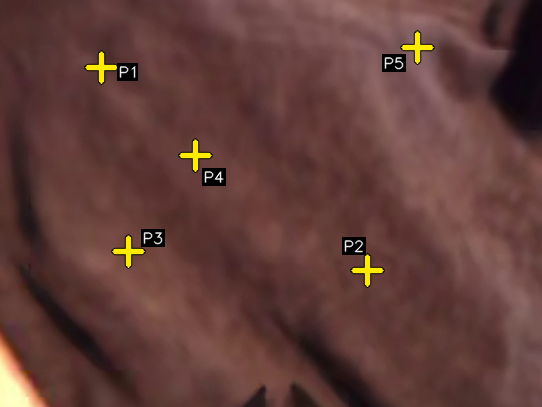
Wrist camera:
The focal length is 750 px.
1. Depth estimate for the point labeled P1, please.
17.3 cm
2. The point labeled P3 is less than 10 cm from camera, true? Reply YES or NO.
NO
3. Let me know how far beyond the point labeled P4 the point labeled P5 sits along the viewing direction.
3.3 cm
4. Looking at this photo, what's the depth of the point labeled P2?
18.0 cm
